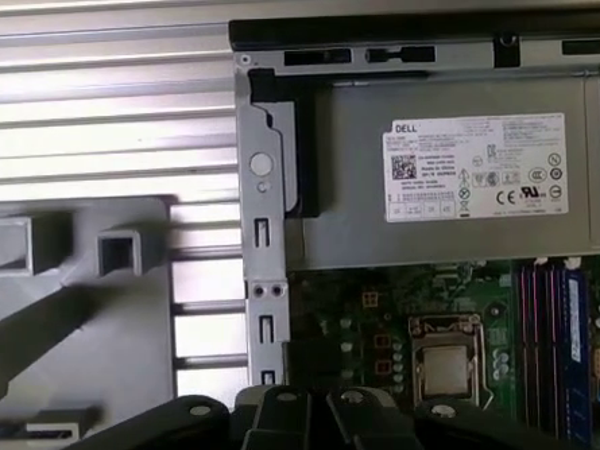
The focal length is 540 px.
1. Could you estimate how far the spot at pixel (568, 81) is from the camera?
Depth: 9 in.
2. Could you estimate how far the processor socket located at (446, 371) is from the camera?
Depth: 15 in.
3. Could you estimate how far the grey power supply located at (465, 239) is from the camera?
Depth: 9 in.
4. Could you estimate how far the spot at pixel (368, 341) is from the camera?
Depth: 15 in.
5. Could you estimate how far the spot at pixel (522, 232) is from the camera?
Depth: 9 in.
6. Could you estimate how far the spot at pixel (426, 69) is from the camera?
Depth: 8 in.
